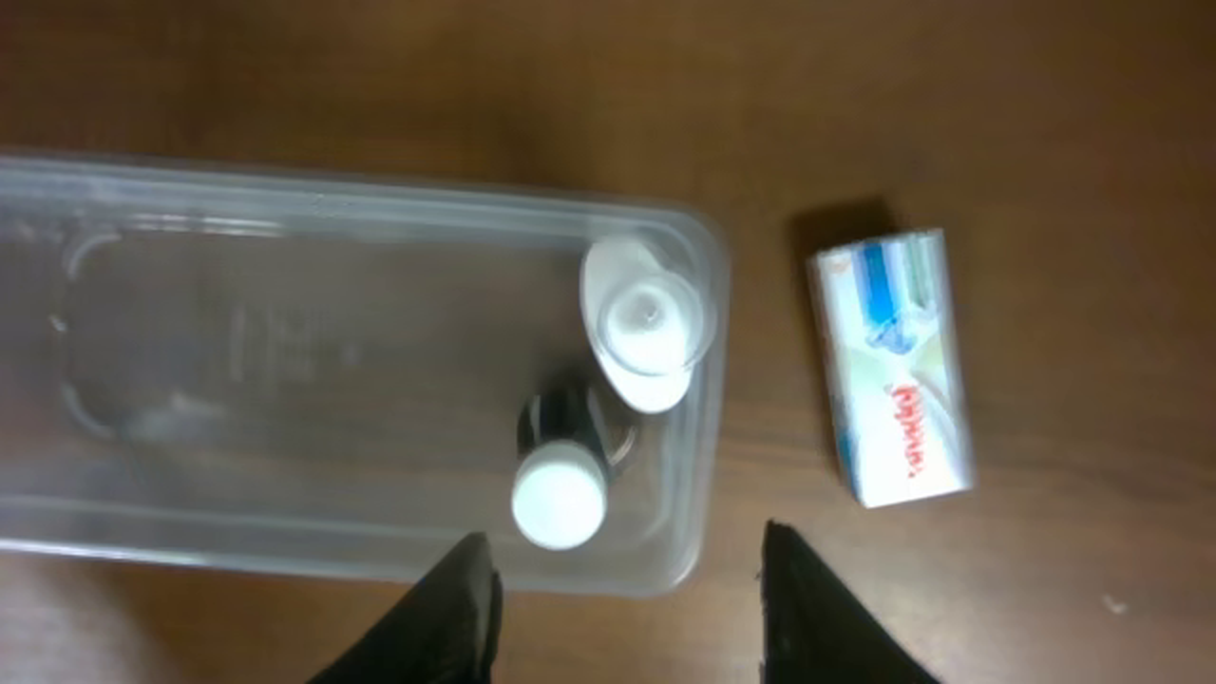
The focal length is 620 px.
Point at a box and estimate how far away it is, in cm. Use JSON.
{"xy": [880, 278], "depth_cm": 28.0}
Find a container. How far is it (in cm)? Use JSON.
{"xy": [285, 339], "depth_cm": 30.6}
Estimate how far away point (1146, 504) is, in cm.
31.6
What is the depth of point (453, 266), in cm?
30.4
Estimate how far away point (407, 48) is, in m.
0.298
